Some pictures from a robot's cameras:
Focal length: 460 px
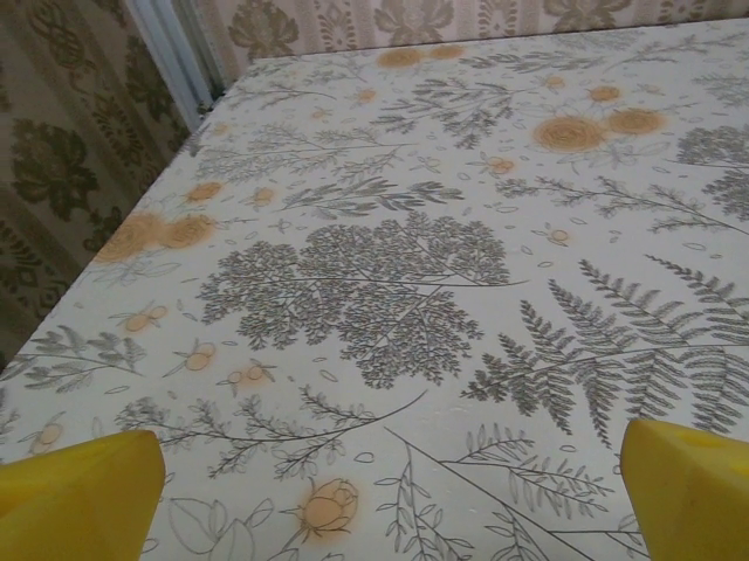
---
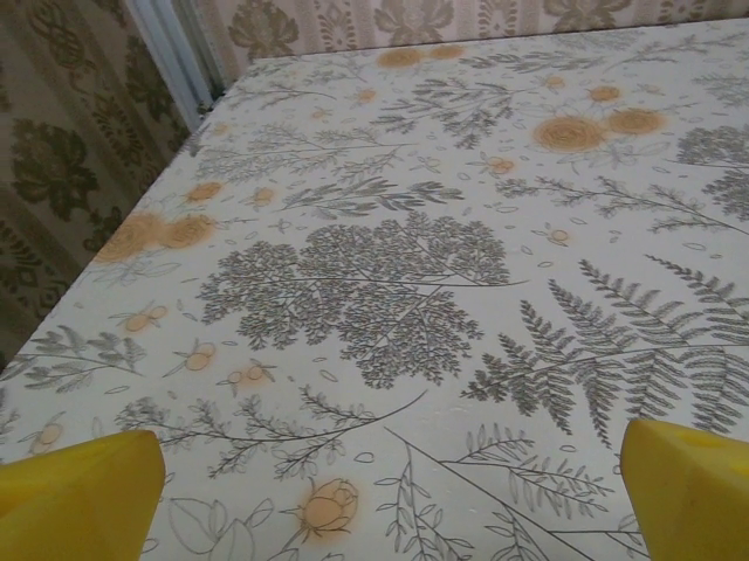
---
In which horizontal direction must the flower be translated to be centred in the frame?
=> left
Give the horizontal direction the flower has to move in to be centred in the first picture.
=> left
